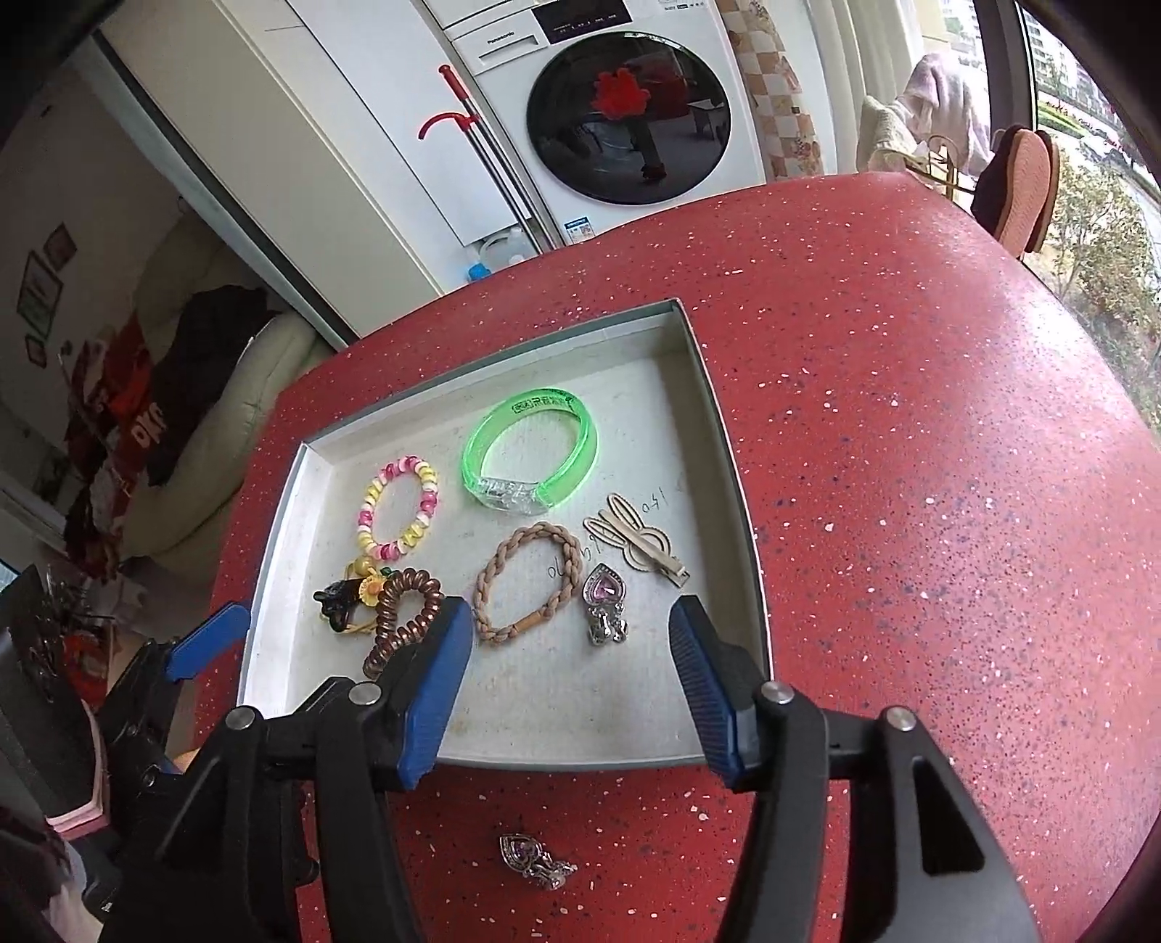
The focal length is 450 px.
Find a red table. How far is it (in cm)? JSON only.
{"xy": [908, 436], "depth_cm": 16.2}
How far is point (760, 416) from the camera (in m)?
0.20
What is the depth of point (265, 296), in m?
1.01
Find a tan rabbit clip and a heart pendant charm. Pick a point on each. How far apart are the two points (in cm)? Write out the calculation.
Tan rabbit clip: at (639, 541), depth ≈ 18.5 cm
Heart pendant charm: at (606, 603), depth ≈ 17.7 cm
Offset across the image ≈ 2.8 cm
Depth offset = 18.5 − 17.7 = 0.8 cm
Distance = √(offset across the image² + depth offset²) = √(2.8² + 0.8²) = 2.9 cm
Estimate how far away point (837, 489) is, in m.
0.17
